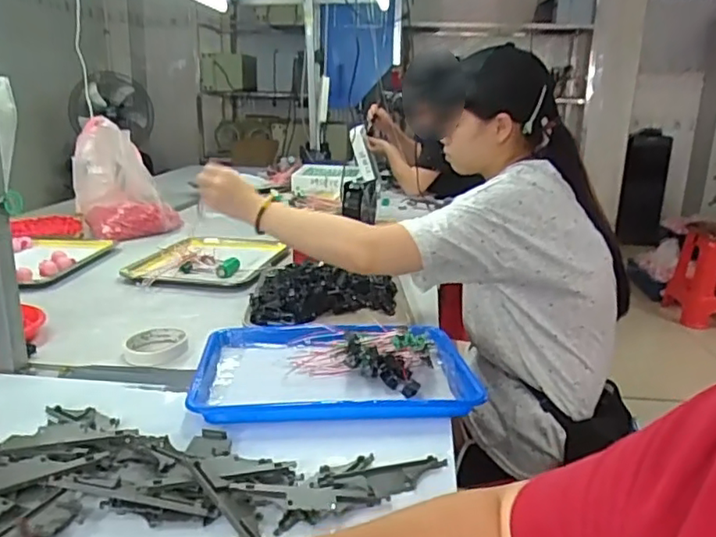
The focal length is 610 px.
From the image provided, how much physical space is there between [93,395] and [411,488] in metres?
0.401

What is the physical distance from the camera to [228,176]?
3.370ft

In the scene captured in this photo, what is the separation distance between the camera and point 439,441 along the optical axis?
0.637m

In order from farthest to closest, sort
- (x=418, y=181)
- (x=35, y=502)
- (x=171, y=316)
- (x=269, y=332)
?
(x=418, y=181) > (x=171, y=316) > (x=269, y=332) > (x=35, y=502)

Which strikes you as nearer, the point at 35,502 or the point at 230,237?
the point at 35,502

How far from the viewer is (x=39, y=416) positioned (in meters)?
0.695

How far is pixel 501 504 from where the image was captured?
1.278ft

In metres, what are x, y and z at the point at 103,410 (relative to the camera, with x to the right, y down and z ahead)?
(-0.294, 0.164, 0.698)

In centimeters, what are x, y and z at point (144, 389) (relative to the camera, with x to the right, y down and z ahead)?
(-26.2, 14.8, 74.1)

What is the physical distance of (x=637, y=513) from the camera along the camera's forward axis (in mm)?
260

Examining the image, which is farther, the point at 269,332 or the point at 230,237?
the point at 230,237

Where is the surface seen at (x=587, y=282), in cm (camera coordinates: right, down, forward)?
(39.0, 2.4, 103.4)

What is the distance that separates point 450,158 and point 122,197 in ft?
3.014

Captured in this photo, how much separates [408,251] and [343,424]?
359mm

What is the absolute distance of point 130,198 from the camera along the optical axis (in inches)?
62.57

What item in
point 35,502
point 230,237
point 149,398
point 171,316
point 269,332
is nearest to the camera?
point 35,502

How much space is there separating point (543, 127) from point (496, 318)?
1.225ft

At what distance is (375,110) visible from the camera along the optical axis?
2.663 m

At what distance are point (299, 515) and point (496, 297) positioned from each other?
63.7 cm

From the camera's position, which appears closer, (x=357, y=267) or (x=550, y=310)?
(x=357, y=267)

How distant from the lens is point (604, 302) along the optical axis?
1.068 meters

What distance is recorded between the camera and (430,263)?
96.7 cm

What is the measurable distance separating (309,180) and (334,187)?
0.319 ft
